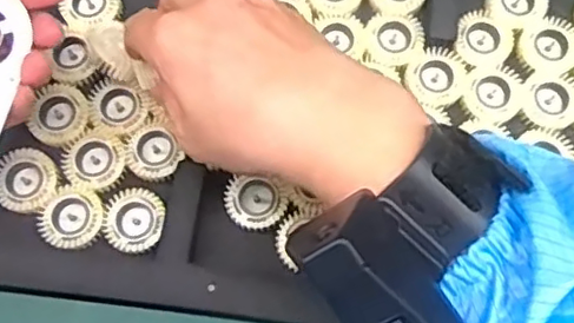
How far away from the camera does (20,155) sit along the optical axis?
0.35 metres

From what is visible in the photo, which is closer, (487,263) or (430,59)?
(487,263)

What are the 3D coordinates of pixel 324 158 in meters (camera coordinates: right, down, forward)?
(0.013, -0.001, 0.246)

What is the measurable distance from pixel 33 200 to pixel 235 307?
117 millimetres

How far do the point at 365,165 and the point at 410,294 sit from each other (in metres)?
0.05

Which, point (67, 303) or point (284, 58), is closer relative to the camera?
point (284, 58)

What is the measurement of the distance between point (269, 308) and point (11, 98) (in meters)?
0.15

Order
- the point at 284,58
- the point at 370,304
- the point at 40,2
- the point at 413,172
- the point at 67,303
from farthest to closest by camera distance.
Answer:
the point at 67,303 → the point at 40,2 → the point at 284,58 → the point at 413,172 → the point at 370,304

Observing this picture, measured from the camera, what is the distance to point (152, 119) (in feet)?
1.18

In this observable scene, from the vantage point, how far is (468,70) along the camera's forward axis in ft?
1.18

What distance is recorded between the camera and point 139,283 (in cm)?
32.5

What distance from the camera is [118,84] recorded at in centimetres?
36.2

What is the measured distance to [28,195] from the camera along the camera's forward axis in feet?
1.15

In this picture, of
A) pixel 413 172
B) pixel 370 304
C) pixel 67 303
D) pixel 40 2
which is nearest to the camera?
pixel 370 304

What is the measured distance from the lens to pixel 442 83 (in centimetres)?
36.4

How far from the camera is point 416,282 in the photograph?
22.5 centimetres

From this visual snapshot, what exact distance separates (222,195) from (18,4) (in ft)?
0.42

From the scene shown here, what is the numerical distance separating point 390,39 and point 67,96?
174 mm

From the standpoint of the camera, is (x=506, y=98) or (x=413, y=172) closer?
(x=413, y=172)

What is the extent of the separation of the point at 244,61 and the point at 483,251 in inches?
4.39

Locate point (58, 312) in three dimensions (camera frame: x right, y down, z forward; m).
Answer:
(-0.115, 0.076, 0.352)

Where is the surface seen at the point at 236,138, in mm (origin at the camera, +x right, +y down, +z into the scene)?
(-19, -9, 257)

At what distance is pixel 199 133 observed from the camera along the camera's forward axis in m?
0.27
